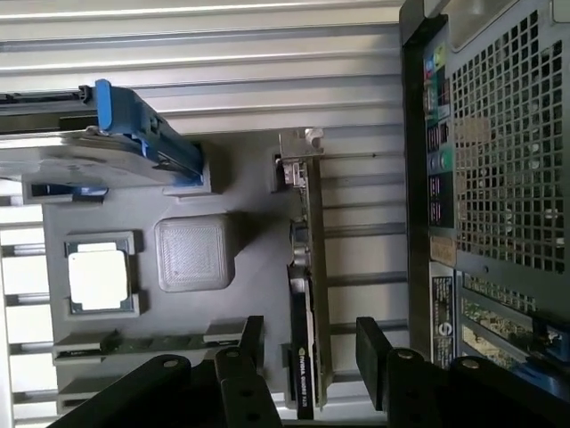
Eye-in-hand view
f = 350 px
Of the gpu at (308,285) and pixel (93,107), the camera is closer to pixel (93,107).
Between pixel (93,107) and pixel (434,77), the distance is 218mm.
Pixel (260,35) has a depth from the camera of 274mm.
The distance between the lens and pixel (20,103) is 123mm.
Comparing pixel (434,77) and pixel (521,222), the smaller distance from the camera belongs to pixel (521,222).
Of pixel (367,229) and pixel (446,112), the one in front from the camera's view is pixel (446,112).
